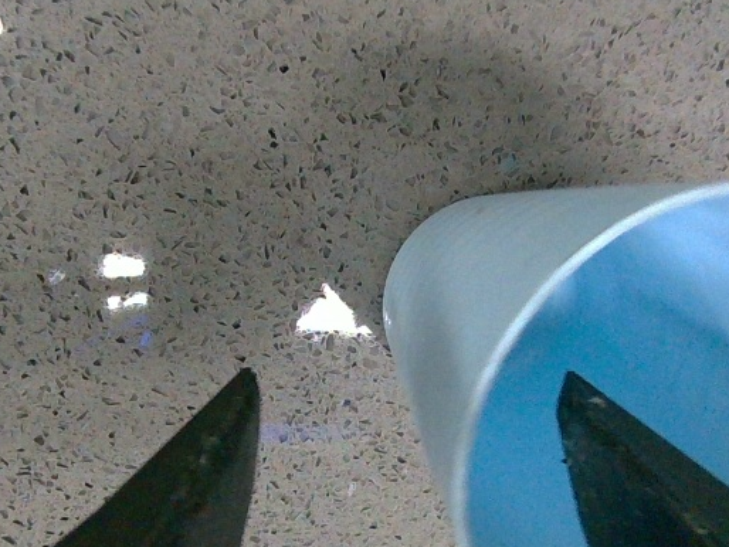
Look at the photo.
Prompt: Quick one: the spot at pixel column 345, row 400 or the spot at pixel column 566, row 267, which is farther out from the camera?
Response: the spot at pixel column 345, row 400

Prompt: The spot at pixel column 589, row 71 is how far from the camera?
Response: about 15.7 cm

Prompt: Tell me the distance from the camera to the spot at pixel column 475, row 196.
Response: about 15.6 cm

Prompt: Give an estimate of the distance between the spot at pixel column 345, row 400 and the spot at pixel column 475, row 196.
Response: about 6.8 cm

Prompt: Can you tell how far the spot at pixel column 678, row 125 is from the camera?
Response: about 16.6 cm

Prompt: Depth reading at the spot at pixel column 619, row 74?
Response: about 15.9 cm

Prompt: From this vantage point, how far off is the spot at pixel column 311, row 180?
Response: about 14.7 cm

